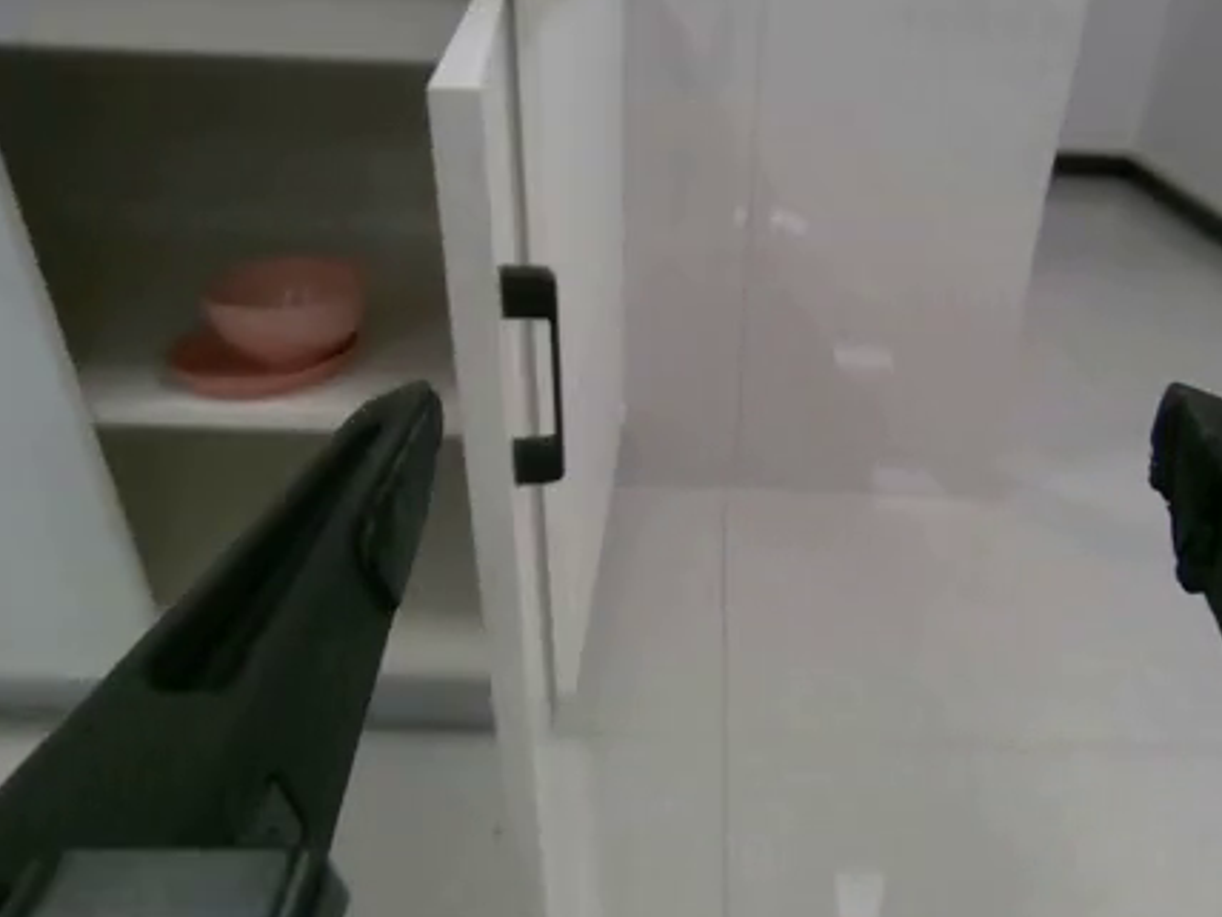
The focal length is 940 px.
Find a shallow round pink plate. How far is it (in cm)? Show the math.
Position in the image: (212, 367)
Edge pixels: (169, 361), (334, 371)
Apparent size = √((334 - 169)² + (371 - 361)²) = 165 px
Physical size ≈ 15.1 cm
Depth = focal length · physical size / apparent size = 940 · 15.1 / 165 = 86.0 cm
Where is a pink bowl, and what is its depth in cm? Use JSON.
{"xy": [281, 307], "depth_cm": 88.3}
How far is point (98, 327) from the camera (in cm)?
92.5
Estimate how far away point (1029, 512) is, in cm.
139.8
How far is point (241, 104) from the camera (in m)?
1.09
